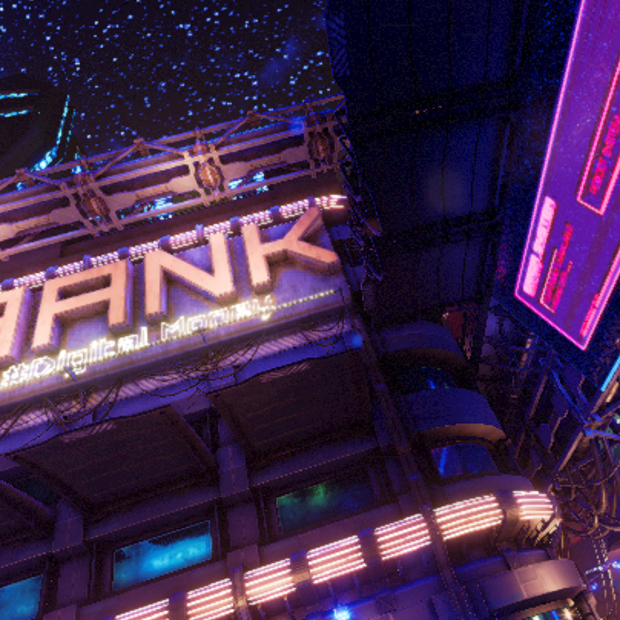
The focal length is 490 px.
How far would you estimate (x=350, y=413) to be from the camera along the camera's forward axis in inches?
615

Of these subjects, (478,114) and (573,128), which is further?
(478,114)

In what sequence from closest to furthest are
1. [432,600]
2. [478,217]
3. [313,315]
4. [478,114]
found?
[478,114] → [432,600] → [478,217] → [313,315]

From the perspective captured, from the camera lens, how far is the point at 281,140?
21.1 m

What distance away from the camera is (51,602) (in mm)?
15384

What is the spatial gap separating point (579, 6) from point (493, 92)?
8.45 ft

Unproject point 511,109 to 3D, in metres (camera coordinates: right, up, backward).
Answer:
(4.93, 4.90, -11.25)

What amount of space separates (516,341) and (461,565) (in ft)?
27.8

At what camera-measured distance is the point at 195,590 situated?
544 inches

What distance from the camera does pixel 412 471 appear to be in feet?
49.4

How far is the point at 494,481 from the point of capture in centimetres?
1514

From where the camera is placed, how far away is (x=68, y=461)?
13.8 metres

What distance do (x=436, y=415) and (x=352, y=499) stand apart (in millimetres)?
3669

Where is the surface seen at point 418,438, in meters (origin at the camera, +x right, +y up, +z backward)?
(3.44, -3.93, -15.96)

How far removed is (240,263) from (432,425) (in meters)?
9.53

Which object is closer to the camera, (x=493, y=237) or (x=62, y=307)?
(x=493, y=237)

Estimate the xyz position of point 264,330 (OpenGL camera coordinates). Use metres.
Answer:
(-1.60, -0.64, -18.11)

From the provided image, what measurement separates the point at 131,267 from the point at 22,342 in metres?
4.64

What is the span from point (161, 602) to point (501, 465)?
11.1 metres

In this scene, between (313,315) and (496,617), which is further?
(313,315)

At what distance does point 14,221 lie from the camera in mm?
21029

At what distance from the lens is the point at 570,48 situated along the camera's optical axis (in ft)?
29.5

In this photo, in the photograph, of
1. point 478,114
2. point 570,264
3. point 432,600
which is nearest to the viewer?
point 478,114
